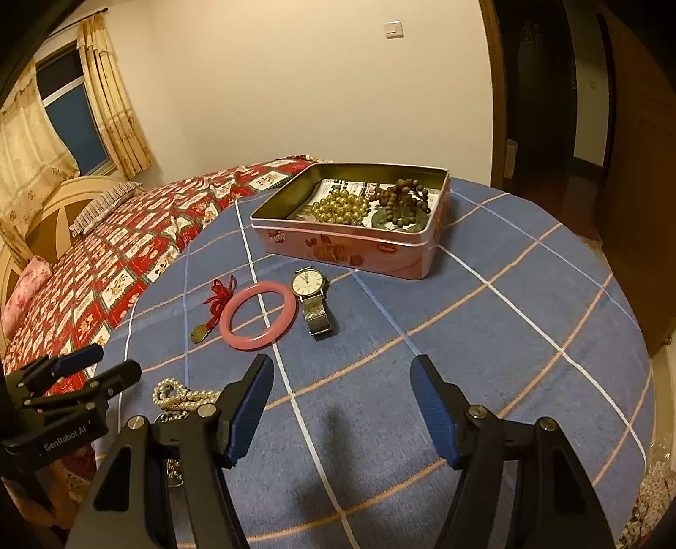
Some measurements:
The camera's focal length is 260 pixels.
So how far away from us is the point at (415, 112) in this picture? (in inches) 40.5 in
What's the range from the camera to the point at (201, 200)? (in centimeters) 49.8 cm
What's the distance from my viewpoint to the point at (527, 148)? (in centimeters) 170.6 cm
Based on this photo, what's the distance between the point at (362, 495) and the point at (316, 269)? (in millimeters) 205 mm
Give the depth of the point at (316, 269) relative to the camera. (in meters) 0.261 m
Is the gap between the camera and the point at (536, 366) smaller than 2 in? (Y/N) N
